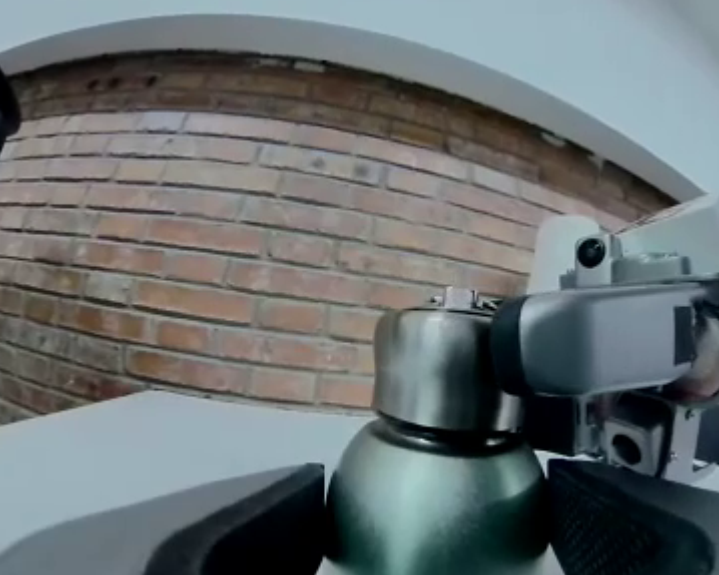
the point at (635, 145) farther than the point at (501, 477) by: 44.5 cm
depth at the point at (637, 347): 5.0 cm
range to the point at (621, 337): 5.1 cm
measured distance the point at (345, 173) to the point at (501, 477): 58.1 cm
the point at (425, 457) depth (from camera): 8.1 cm
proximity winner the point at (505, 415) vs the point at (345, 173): The point at (505, 415)
